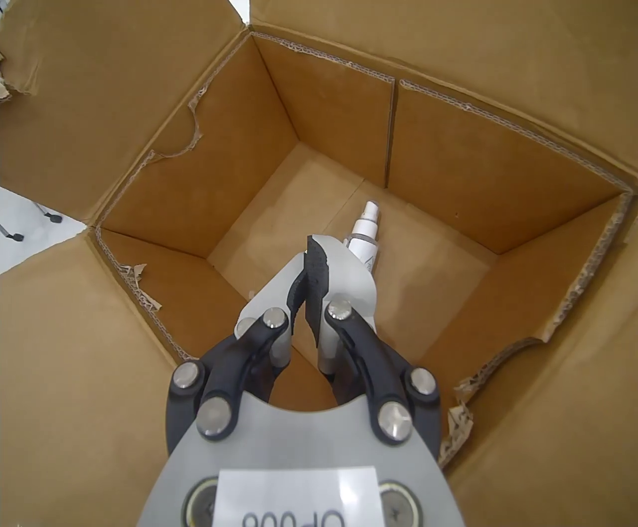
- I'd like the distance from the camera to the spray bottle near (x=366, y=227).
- 260 millimeters
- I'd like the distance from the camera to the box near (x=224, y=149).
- 253 millimeters
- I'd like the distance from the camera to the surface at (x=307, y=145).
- 335 millimeters
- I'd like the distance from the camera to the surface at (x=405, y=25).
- 128 millimeters
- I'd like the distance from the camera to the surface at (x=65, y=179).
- 171 millimeters
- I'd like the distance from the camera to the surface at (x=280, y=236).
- 320 millimeters
